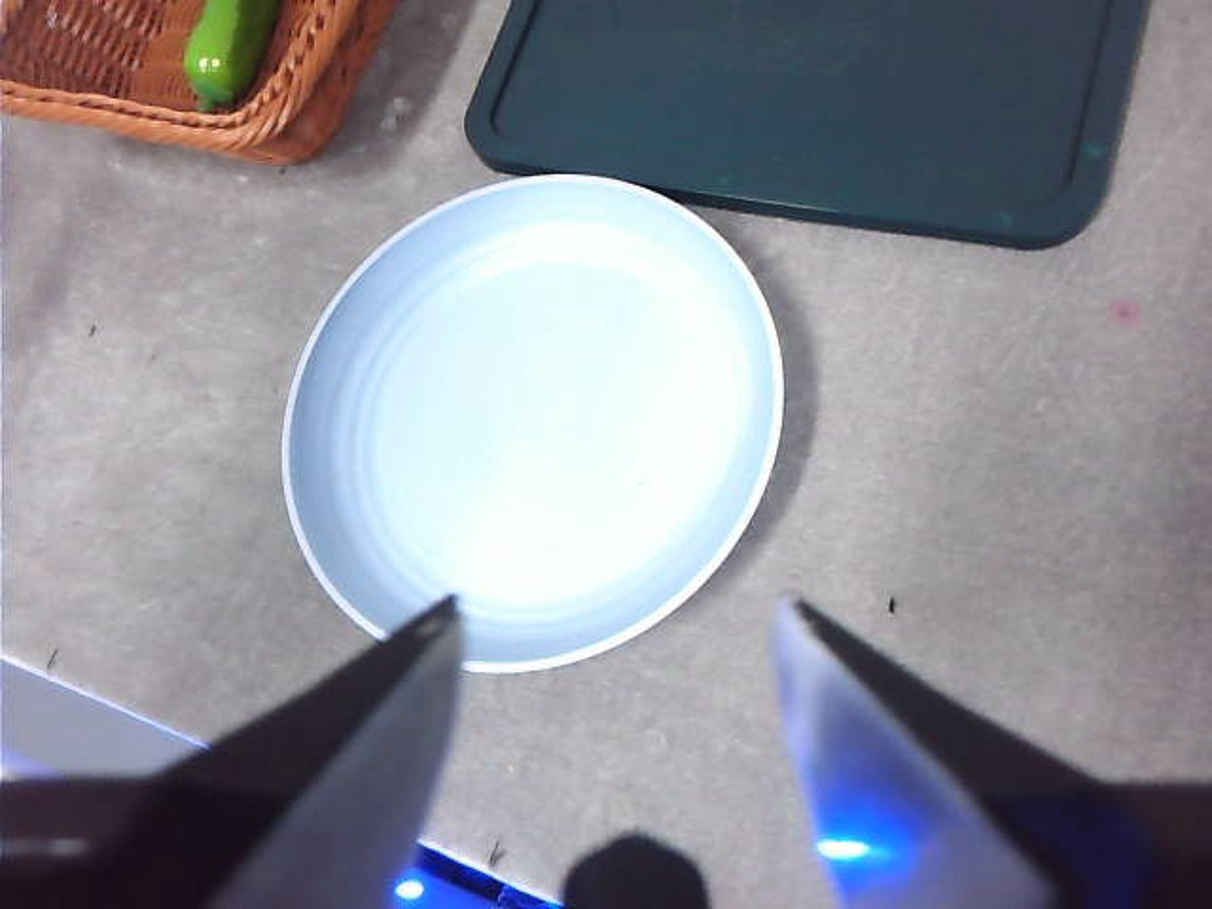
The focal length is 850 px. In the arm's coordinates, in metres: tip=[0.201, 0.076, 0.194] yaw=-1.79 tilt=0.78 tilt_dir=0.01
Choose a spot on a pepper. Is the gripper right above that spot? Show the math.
Pepper: pixel (230, 38)
Where the gripper would land: (739, 737)
Gap right in the picture ≈ -0.218 m
Gap up in the picture ≈ 0.308 m
Picture right, in the arm's axes = (cos(yaw), sin(yaw)) = (cos(-1.79), sin(-1.79)) = (-0.217, -0.976)
Picture up, in the arm's axes = (-sin(yaw), cos(yaw)) = (0.976, -0.217)
Move = gap right · picture right + gap up · picture up = -0.218 · (-0.217, -0.976) + 0.308 · (0.976, -0.217) = (0.348, 0.146) m
New position = tip + move = (0.201, 0.076) + (0.348, 0.146) = (0.549, 0.222) m
Length of the move = √(0.348² + 0.146²) = 0.377 m
Lined up (within 0.02 m)? 0.377 ≥ 0.02, so no
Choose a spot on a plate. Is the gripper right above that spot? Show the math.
Plate: pixel (536, 402)
Where the gripper would land: (739, 737)
Gap right in the picture ≈ -0.076 m
Gap up in the picture ≈ 0.129 m
Picture right, in the arm's axes = (cos(yaw), sin(yaw)) = (cos(-1.79), sin(-1.79)) = (-0.217, -0.976)
Picture up, in the arm's axes = (-sin(yaw), cos(yaw)) = (0.976, -0.217)
Move = gap right · picture right + gap up · picture up = -0.076 · (-0.217, -0.976) + 0.129 · (0.976, -0.217) = (0.142, 0.046) m
New position = tip + move = (0.201, 0.076) + (0.142, 0.046) = (0.343, 0.122) m
Length of the move = √(0.142² + 0.046²) = 0.149 m
Lined up (within 0.02 m)? 0.149 ≥ 0.02, so no
